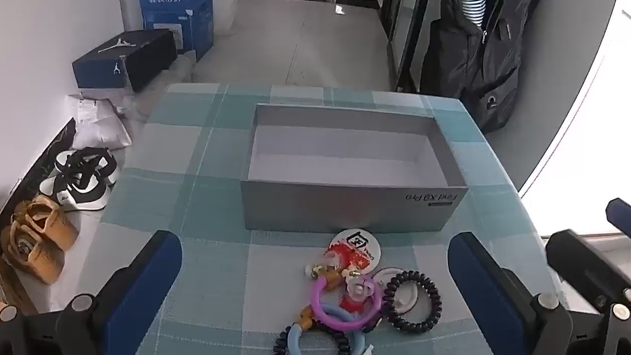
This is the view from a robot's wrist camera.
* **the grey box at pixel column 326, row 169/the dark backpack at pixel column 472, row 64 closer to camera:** The grey box.
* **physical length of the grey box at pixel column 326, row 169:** 20.3 cm.
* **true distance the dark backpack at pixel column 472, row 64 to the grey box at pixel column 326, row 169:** 39.7 cm.
